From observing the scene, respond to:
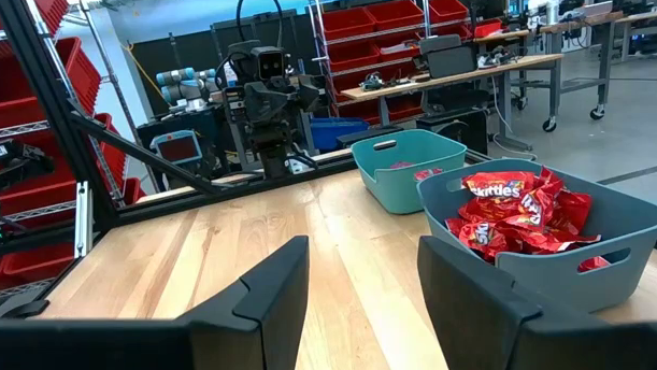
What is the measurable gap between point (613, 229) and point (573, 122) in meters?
3.770

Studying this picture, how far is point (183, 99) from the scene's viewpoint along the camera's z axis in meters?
3.108

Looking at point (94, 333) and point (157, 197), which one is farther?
point (157, 197)

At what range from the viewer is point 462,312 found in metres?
0.076

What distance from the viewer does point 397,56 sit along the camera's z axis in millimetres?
3404

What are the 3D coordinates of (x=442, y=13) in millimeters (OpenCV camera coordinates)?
(1168, -1755, 3535)

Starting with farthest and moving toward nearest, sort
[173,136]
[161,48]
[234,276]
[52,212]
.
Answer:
[161,48] → [173,136] → [52,212] → [234,276]

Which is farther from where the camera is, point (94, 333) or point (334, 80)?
point (334, 80)

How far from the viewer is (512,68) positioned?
2.796 m

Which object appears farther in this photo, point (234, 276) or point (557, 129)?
point (557, 129)

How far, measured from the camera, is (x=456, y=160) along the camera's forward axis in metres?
0.493

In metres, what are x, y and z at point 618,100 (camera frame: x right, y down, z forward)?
(3.165, -0.920, 3.716)

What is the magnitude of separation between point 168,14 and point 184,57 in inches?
20.20

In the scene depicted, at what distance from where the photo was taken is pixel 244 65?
606 millimetres

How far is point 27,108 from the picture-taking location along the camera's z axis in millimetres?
1391

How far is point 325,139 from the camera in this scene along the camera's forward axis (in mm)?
2976

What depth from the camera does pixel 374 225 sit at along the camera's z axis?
0.510 metres

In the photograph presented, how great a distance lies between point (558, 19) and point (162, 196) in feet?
12.413

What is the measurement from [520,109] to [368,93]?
2.217 metres

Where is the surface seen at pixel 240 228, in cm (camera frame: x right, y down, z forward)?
(-15.0, 7.4, 59.4)

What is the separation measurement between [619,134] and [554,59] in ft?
2.711

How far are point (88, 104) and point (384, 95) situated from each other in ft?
6.704

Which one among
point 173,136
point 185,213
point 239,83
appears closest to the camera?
point 239,83
